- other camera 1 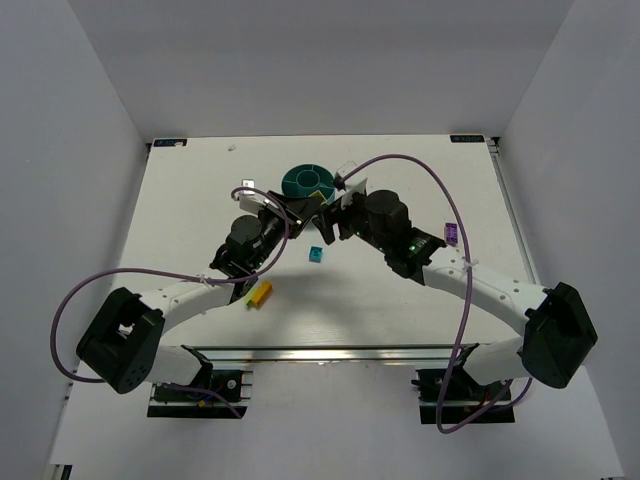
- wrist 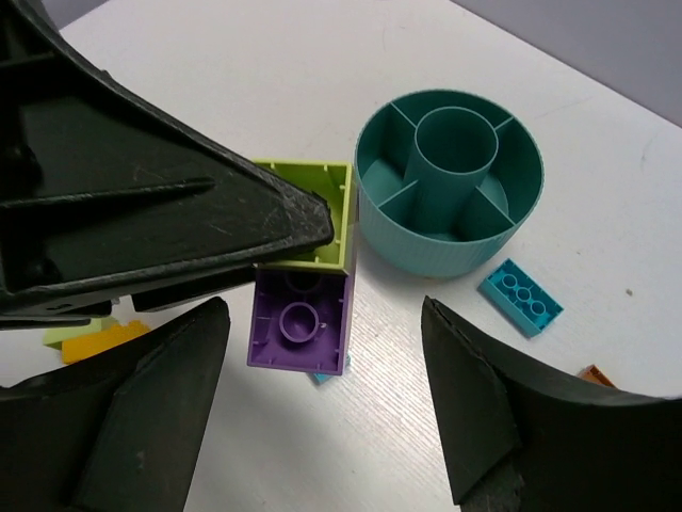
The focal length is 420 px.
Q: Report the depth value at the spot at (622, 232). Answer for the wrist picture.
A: About 16.2 inches.
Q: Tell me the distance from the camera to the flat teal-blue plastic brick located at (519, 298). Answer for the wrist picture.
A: It's about 14.7 inches away.
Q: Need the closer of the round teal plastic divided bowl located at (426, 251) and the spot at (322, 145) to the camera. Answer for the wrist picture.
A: That would be the round teal plastic divided bowl located at (426, 251).
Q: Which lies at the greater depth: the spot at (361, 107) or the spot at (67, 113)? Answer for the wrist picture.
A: The spot at (361, 107) is the more distant one.
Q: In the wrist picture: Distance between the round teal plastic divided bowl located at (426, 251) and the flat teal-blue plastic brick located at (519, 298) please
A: I'd say 4.6 inches.
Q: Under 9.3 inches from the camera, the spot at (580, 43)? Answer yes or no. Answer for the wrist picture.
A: no
